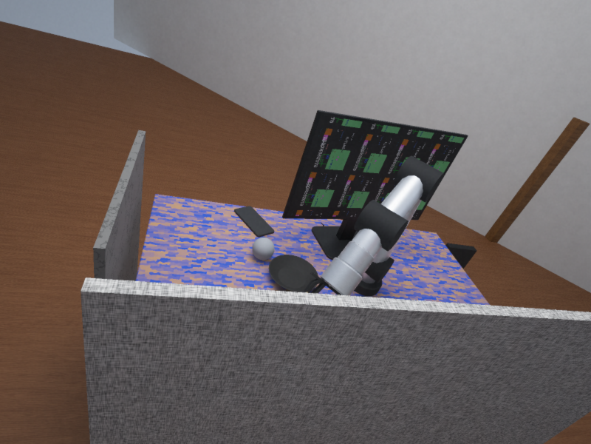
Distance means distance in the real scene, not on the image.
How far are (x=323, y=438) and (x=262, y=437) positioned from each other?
0.436 feet

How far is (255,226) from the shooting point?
1204mm

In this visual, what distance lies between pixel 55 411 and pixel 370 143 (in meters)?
1.427

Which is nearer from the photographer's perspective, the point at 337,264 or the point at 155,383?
the point at 155,383

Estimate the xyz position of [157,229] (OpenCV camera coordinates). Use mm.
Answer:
(-405, 21, 1073)

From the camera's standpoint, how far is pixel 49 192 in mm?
2208

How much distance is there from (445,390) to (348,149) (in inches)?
24.99

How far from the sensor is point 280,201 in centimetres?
287.6

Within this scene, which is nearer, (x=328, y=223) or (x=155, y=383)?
(x=155, y=383)

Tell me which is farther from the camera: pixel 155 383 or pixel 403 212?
pixel 403 212

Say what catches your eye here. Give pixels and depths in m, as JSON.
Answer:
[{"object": "plate", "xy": [292, 272], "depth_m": 1.084}, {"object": "ball", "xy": [263, 249], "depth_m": 1.054}, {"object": "monitor", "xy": [359, 169], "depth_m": 1.090}, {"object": "phone", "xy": [254, 221], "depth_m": 1.225}]

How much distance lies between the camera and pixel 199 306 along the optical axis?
0.438 meters

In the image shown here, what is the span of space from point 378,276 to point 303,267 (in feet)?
0.732

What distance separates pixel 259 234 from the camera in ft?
3.858

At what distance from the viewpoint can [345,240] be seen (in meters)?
1.287

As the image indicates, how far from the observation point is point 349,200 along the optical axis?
1.158 metres

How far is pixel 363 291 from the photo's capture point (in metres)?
1.087

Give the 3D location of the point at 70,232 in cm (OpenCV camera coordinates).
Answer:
(-123.1, 5.9, 199.8)
